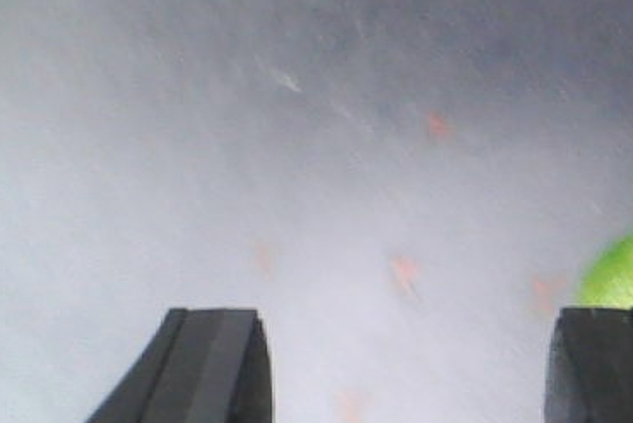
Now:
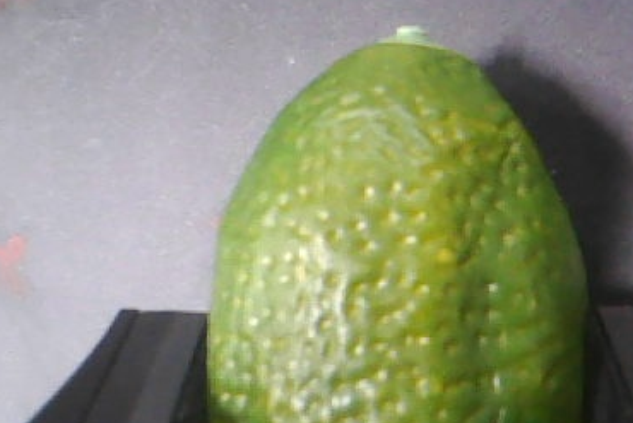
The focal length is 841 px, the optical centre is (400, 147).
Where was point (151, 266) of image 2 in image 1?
[492, 296]
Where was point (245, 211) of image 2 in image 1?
[597, 272]
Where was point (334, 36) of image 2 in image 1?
[622, 201]
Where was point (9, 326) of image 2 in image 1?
[399, 310]
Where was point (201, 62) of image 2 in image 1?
[541, 196]
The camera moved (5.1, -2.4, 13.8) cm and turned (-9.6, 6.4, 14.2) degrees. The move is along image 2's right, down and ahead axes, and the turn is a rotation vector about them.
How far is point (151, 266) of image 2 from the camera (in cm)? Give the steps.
In image 1: (492, 296)
Lens distortion: small
Corrected for the turn = (492, 296) rotated by (9.6, -6.4, -14.2) degrees = (414, 139)
Shift in x = 414 - 151 = 263 px
Pixels from centre = 414 - 400 = 14 px
Depth = (focal length × move right - pixels from centre × move ahead) / shift = (841 × 5.1 - 14 × 13.8) / 263 = (4289.1 - 193.2) / 263 = 4095.9 / 263 = 15.6 cm
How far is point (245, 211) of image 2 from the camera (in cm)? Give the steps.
In image 1: (597, 272)
Lens distortion: small
Corrected for the turn = (597, 272) rotated by (9.6, -6.4, -14.2) degrees = (507, 91)
Shift in x = 507 - 245 = 262 px
Pixels from centre = 507 - 400 = 107 px
Depth = (focal length × move right - pixels from centre × move ahead) / shift = (841 × 5.1 - 107 × 13.8) / 262 = (4289.1 - 1476.6) / 262 = 2812.5 / 262 = 10.7 cm
